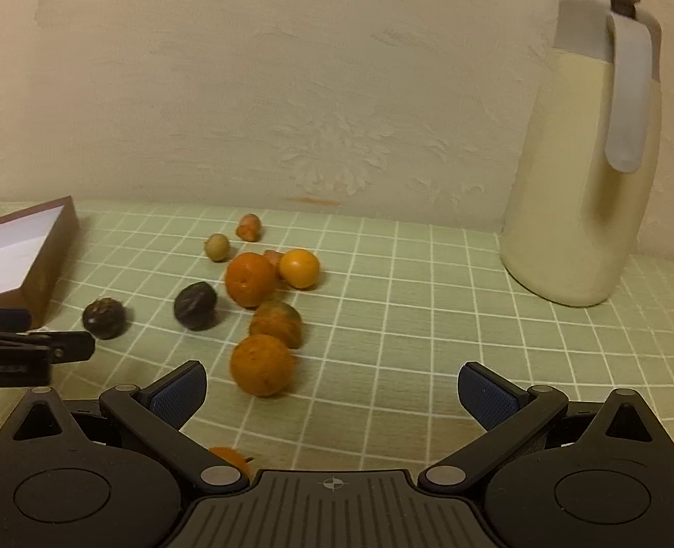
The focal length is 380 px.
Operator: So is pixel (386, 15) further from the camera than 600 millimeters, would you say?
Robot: Nope.
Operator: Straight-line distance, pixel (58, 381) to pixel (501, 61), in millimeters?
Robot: Around 499 millimeters.
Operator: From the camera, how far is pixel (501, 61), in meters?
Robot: Around 0.327 meters.
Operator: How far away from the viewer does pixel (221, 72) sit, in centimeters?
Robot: Around 38.6 centimeters.
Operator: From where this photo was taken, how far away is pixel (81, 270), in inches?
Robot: Around 14.0 inches.
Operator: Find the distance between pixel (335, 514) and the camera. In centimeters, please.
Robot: Around 4.9 centimeters.
